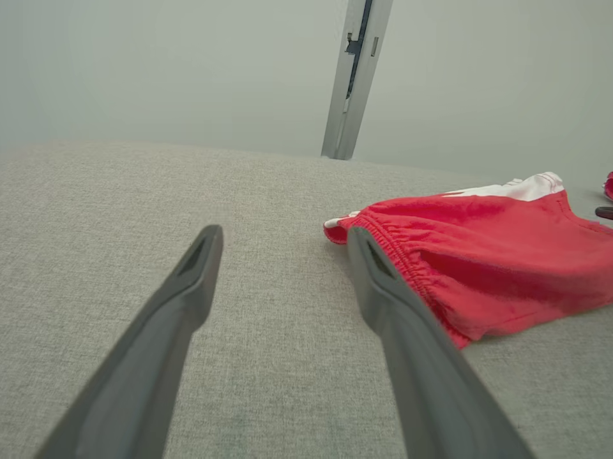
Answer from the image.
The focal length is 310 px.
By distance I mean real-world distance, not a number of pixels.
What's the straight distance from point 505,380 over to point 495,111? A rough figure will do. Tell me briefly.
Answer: It's about 70 cm.
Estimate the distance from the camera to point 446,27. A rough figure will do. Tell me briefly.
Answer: The depth is 61 cm.
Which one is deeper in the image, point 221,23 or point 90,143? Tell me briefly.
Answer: My answer is point 221,23.
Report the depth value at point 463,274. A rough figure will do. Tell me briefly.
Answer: 21 cm or so.
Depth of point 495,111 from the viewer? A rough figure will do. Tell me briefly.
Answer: Somewhere near 72 cm.
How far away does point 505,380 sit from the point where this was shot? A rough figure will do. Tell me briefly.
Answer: About 20 cm.
